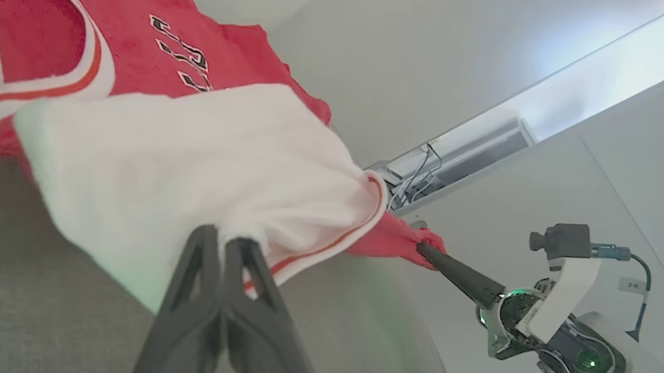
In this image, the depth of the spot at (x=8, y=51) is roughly 18.4 cm.
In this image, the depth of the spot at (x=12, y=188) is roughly 16.1 cm.
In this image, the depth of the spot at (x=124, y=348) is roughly 17.9 cm.
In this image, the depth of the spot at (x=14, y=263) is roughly 14.8 cm.
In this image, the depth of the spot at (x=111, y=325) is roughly 17.8 cm.
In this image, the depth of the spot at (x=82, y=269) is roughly 17.5 cm.
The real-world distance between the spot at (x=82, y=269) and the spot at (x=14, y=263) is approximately 3.0 cm.
